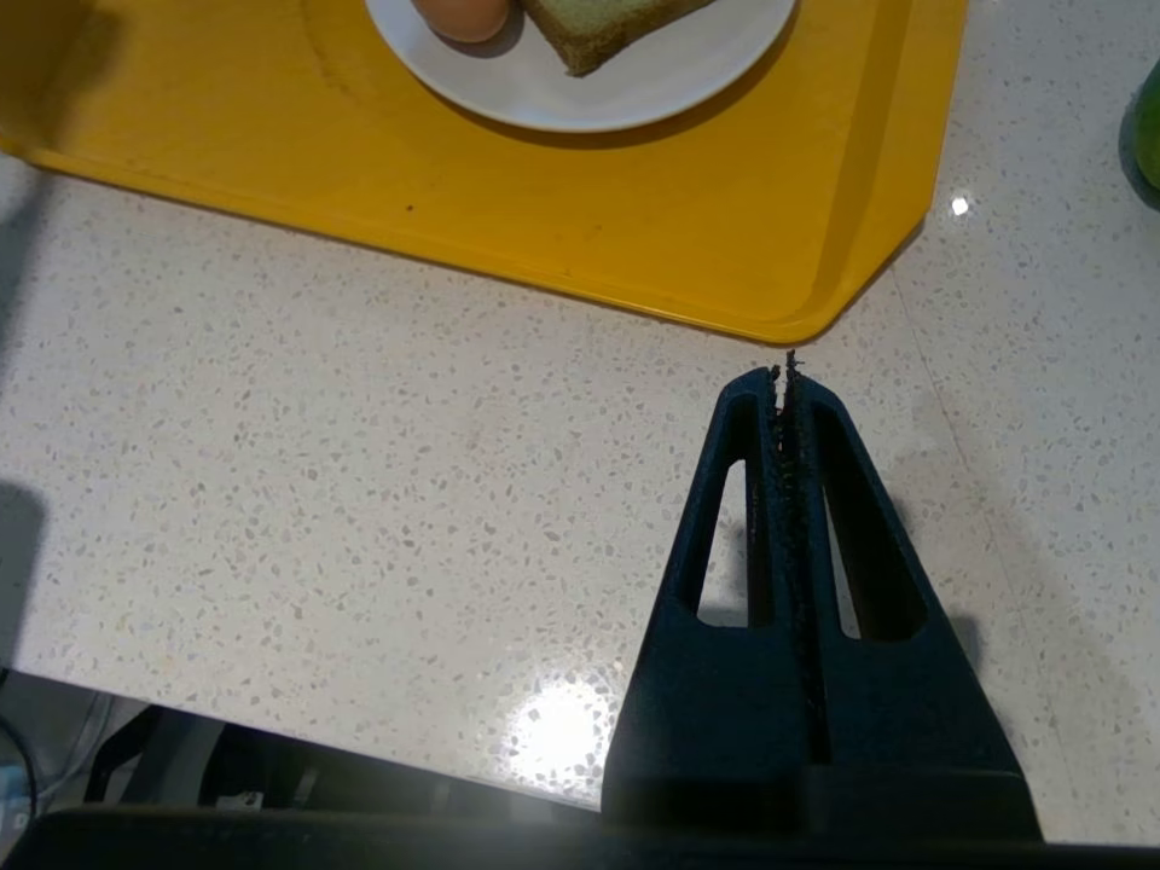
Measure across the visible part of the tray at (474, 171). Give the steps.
Real size ≈ 35.7 cm
Opposite edges: (64, 171), (935, 171)
Size in pixels = 935 − 64 = 871 px
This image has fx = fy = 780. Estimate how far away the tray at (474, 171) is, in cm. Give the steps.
Distance from the camera = focal length × real size ÷ size in pixels = 780 × 35.7 ÷ 871 = 32.0 cm
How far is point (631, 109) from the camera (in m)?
0.329
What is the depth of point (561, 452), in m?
0.314
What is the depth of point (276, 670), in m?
0.291
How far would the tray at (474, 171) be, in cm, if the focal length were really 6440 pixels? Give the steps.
Distance from the camera = focal length × real size ÷ size in pixels = 6440 × 35.7 ÷ 871 = 264.0 cm
